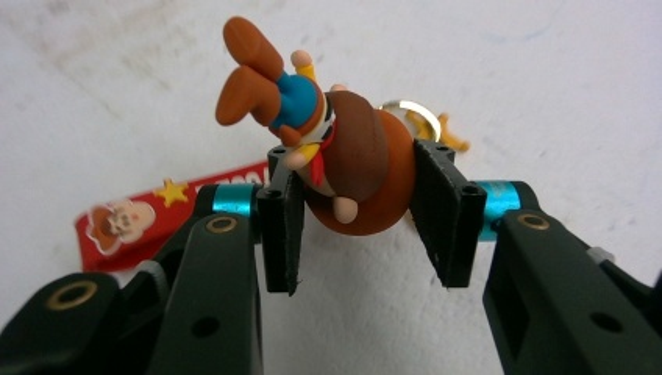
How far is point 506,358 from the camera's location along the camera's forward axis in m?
0.065

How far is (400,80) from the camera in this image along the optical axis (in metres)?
0.168

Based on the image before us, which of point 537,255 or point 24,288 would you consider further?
point 24,288

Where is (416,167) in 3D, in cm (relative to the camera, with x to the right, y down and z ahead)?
(2.4, -0.5, 9.5)

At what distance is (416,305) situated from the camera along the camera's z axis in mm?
115

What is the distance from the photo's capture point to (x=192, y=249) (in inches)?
2.40

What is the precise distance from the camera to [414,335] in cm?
11.0

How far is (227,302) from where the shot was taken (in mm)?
50

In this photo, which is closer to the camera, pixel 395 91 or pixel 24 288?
pixel 24 288

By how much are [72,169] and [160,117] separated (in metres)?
0.037

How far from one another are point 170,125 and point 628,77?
9.47 inches

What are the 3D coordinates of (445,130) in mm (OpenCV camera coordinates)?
(52, -26, 153)

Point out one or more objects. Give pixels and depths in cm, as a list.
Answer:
- cowboy figurine (336, 152): 7.9 cm

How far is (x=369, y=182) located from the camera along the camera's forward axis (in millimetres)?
84

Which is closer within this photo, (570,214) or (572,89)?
(570,214)

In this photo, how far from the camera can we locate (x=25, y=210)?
11.8 centimetres

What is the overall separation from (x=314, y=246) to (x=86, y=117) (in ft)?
0.357

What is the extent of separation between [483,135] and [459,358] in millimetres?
97
